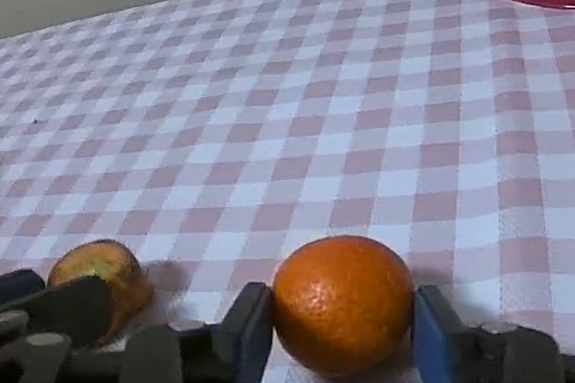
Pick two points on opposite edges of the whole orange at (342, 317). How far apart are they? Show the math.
True size ~ 3.1 cm
Edge pixels: (342, 236), (342, 375)
Size in the image = 375 - 236 = 139 px
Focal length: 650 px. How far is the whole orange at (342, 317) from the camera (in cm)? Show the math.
Distance from the camera = focal length * true size / size in the image = 650 * 3.1 / 139 = 14.5 cm
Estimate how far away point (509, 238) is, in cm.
19.7
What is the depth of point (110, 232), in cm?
24.9
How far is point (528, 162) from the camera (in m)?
0.226
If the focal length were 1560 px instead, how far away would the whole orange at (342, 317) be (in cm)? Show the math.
Distance from the camera = focal length * true size / size in the image = 1560 * 3.1 / 139 = 34.8 cm
